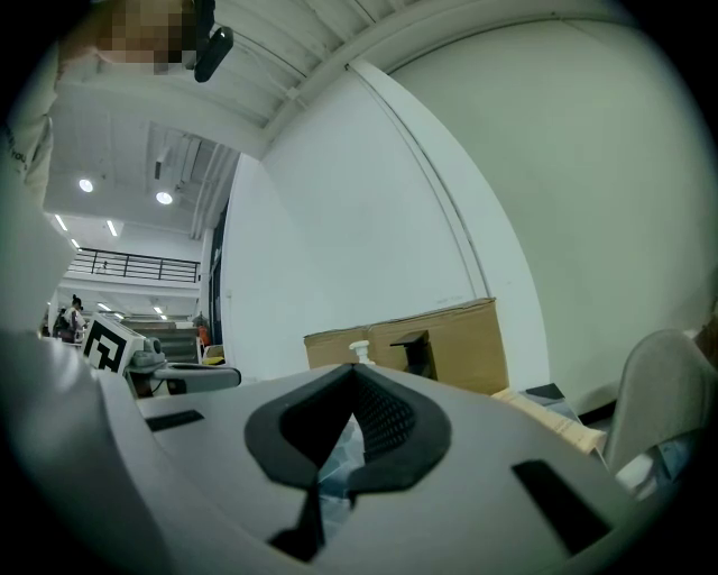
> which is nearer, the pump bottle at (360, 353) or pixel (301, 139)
the pump bottle at (360, 353)
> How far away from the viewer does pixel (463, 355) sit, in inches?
~11.7 inches
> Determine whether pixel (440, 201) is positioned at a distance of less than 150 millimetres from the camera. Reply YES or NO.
NO
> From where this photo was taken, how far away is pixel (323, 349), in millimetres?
~547 millimetres
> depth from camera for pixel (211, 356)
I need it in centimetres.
~168.6 centimetres
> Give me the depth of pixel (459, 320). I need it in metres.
~0.311 metres
